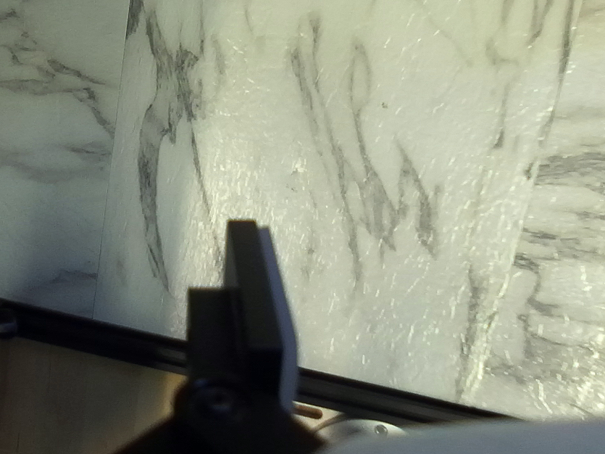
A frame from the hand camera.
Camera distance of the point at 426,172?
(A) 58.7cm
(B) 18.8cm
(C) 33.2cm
(A)
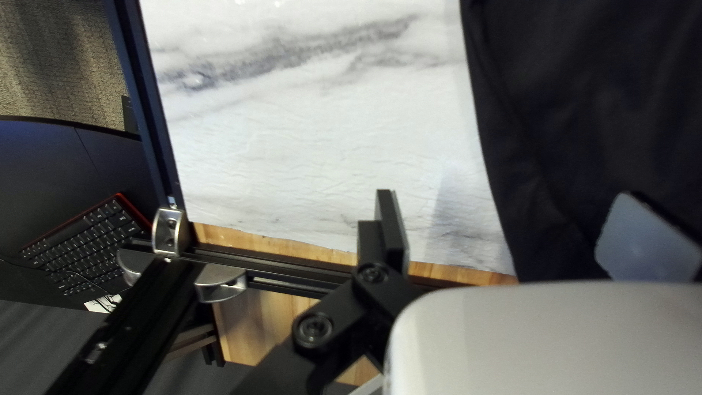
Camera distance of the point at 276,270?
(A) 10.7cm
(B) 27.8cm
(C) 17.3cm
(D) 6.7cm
(B)
